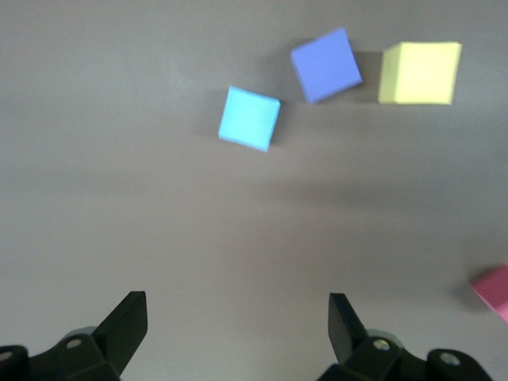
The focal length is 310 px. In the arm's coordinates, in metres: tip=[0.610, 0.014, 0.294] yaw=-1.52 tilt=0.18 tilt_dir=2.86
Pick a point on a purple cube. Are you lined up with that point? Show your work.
Purple cube: pixel (325, 67)
Where the gripper would land: (261, 184)
Offset right in the picture ~ 0.078 m
Offset up in the picture ~ 0.150 m
Picture right, in the arm's axes = (cos(yaw), sin(yaw)) = (cos(-1.52), sin(-1.52)) = (0.051, -0.999)
Picture up, in the arm's axes = (-sin(yaw), cos(yaw)) = (0.999, 0.051)
Move = offset right * picture right + offset up * picture up = 0.078 * (0.051, -0.999) + 0.150 * (0.999, 0.051) = (0.154, -0.070) m
New position = tip + move = (0.610, 0.014) + (0.154, -0.070) = (0.764, -0.056) m
Length of the move = sqrt(0.154**2 + (-0.070)**2) = 0.169 m
Lined up (within 0.02 m)? 0.169 >= 0.02, so no
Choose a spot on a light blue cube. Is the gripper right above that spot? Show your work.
Light blue cube: pixel (251, 113)
Where the gripper would land: (261, 184)
Offset right in the picture ~ -0.007 m
Offset up in the picture ~ 0.101 m
Picture right, in the arm's axes = (cos(yaw), sin(yaw)) = (cos(-1.52), sin(-1.52)) = (0.051, -0.999)
Picture up, in the arm's axes = (-sin(yaw), cos(yaw)) = (0.999, 0.051)
Move = offset right * picture right + offset up * picture up = -0.007 * (0.051, -0.999) + 0.101 * (0.999, 0.051) = (0.101, 0.012) m
New position = tip + move = (0.610, 0.014) + (0.101, 0.012) = (0.711, 0.026) m
Length of the move = sqrt(0.101**2 + 0.012**2) = 0.102 m
Lined up (within 0.02 m)? 0.102 >= 0.02, so no
